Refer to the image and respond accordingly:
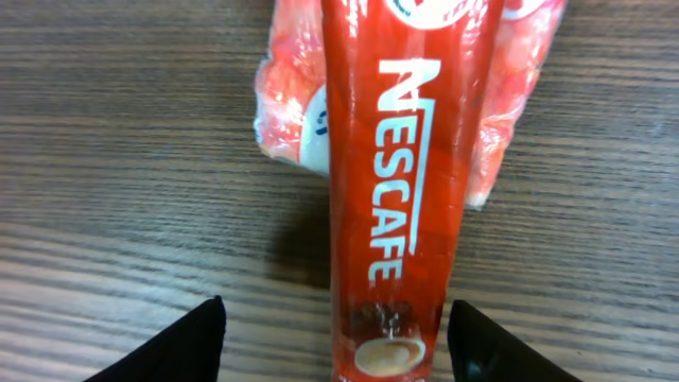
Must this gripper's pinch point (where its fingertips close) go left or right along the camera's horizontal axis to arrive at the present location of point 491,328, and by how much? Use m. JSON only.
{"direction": "right", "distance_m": 0.034}

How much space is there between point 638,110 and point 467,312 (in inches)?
2.69

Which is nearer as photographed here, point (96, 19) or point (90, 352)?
point (96, 19)

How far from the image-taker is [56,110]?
0.108 meters

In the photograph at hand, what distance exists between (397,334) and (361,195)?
1.58 inches

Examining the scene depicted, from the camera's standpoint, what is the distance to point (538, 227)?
98mm

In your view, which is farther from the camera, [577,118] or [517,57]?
[577,118]

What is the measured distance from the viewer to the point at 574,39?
0.282 ft

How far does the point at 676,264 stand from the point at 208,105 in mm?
141

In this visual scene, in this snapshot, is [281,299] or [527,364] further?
[281,299]

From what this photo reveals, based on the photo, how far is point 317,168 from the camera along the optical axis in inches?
3.07

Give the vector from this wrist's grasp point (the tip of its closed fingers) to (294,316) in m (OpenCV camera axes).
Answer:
(-0.014, 0.007, 0.020)

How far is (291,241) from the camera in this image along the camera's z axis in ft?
0.355

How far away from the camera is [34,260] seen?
12.2cm

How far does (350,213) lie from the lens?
0.230 ft

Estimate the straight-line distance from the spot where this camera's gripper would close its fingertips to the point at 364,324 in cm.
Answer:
1.3

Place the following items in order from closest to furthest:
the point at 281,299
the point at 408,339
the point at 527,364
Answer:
the point at 527,364 → the point at 408,339 → the point at 281,299

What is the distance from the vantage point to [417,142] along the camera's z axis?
0.062 meters

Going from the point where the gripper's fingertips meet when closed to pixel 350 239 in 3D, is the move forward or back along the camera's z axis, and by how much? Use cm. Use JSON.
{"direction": "back", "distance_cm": 2.2}

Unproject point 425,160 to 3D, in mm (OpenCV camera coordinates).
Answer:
(17, -6, 64)

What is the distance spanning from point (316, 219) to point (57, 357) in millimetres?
118

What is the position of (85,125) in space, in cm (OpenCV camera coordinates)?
(-8.0, -2.0, 10.8)

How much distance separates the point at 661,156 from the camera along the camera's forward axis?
90 millimetres

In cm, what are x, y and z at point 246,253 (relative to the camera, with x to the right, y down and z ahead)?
(-2.9, 2.0, 11.1)

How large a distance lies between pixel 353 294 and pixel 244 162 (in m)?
0.052

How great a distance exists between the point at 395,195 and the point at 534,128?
51mm

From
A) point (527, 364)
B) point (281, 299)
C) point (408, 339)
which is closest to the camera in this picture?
point (527, 364)
